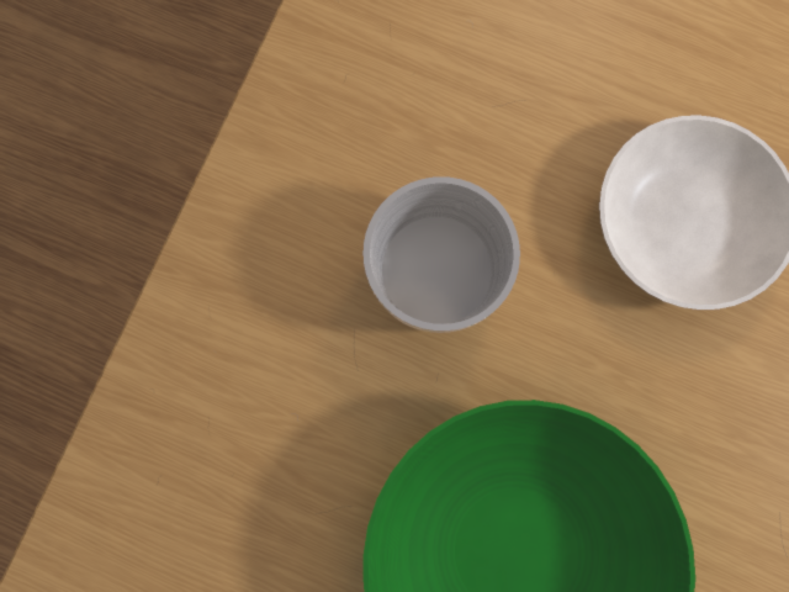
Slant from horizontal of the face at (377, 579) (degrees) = 66
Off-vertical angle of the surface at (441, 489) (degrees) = 57
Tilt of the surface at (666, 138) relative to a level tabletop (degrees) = 52
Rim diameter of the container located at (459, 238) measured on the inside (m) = 0.086
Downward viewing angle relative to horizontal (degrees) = 82
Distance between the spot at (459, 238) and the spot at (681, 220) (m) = 0.151
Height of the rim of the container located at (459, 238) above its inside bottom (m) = 0.058
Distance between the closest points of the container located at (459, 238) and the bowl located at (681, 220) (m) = 0.062
